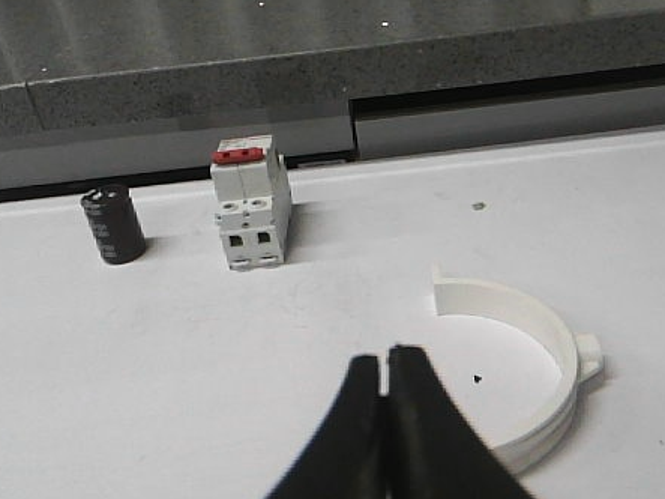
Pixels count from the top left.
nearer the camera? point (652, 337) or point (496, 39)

Point (652, 337).

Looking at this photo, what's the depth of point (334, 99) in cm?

55 centimetres.

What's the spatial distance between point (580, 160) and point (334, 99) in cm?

19 centimetres.

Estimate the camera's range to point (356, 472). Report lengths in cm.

8 centimetres.

